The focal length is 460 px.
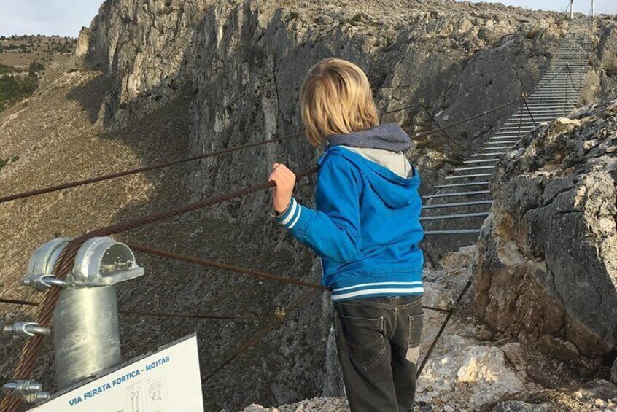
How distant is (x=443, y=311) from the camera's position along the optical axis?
435cm

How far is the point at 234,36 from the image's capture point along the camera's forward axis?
29.5 m

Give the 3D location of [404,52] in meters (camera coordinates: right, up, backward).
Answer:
(3.69, 5.93, -17.89)

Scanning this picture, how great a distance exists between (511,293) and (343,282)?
222cm

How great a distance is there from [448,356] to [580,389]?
1.10 meters

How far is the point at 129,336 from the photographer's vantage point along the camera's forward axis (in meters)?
22.4

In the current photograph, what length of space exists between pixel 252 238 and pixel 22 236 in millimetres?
19200

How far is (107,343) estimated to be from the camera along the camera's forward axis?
1575mm

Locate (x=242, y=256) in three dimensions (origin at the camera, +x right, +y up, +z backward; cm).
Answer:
(-351, -268, -2473)

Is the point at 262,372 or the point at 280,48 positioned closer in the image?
the point at 262,372

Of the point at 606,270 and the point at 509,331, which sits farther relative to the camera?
the point at 509,331

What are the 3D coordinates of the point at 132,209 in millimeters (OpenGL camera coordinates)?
(-11896, -246, -31375)

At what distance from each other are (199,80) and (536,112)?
28.7m

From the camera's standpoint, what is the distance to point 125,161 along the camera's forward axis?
35.5 metres

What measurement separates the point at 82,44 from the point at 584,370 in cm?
5686

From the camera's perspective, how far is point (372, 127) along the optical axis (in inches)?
101

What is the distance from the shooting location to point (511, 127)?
10266 millimetres

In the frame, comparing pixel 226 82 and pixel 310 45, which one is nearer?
pixel 310 45

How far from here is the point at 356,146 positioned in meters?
2.40

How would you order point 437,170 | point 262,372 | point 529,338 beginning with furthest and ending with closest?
point 262,372
point 437,170
point 529,338

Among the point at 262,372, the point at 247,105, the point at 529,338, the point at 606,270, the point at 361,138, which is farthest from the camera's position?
the point at 247,105

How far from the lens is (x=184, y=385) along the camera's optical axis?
161 cm

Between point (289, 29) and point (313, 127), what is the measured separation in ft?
76.7
